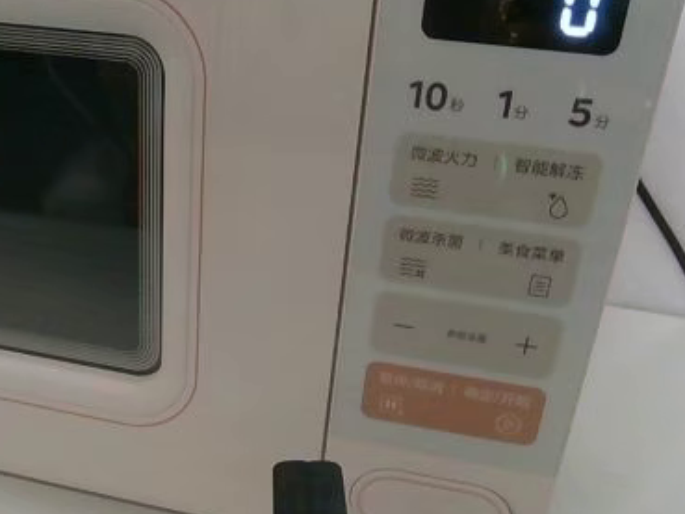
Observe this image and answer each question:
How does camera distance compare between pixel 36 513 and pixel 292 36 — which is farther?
pixel 36 513

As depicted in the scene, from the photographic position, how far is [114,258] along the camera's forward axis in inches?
9.97

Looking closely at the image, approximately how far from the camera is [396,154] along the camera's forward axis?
0.221 meters

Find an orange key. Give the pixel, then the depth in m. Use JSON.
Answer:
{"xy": [455, 401], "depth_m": 0.252}

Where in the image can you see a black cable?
[678, 253]

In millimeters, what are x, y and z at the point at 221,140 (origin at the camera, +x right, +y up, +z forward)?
(-38, 37, 227)

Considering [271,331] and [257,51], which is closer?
[257,51]

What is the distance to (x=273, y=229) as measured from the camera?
23.6cm

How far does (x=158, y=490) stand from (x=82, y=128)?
147 mm

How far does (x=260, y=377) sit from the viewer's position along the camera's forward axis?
26.0 centimetres

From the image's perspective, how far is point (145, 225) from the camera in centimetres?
24.5

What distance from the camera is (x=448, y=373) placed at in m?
0.248

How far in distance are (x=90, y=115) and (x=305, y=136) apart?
0.073 m

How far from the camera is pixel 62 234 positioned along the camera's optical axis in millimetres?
253

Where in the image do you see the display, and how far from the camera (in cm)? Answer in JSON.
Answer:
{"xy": [528, 2], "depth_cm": 19.9}

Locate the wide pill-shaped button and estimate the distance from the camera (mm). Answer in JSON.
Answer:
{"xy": [431, 507], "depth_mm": 271}

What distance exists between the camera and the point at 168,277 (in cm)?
25.1

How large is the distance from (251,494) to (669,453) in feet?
0.764

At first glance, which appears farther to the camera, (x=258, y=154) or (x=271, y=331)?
(x=271, y=331)

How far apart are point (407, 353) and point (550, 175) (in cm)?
7.4

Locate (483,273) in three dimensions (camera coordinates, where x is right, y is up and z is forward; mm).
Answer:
(43, -5, 232)
